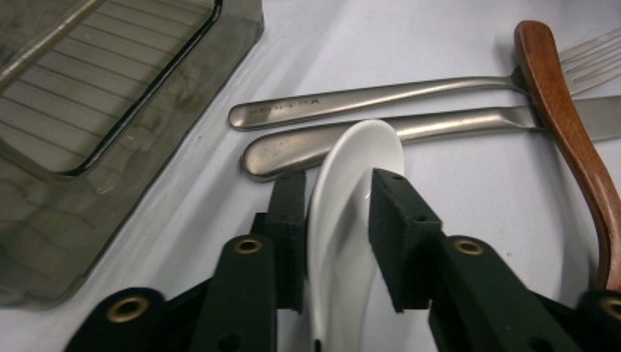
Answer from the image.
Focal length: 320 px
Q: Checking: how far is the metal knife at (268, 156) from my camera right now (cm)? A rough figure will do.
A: 12
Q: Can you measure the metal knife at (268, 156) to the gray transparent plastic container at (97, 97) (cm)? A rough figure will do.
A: 8
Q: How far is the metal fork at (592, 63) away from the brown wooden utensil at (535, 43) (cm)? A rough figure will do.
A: 3
